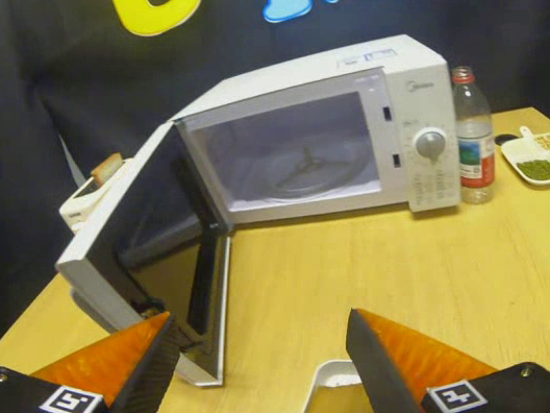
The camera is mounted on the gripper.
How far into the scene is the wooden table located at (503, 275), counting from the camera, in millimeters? 328 millimeters, roughly.
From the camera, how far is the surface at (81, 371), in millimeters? It's 87 millimeters away.
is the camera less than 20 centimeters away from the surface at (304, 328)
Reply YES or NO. NO
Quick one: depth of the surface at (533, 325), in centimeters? 26.0 centimeters or so.
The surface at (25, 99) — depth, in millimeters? I'd estimate 845 millimeters.
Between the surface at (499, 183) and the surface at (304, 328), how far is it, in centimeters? Approximately 38.1 centimeters.
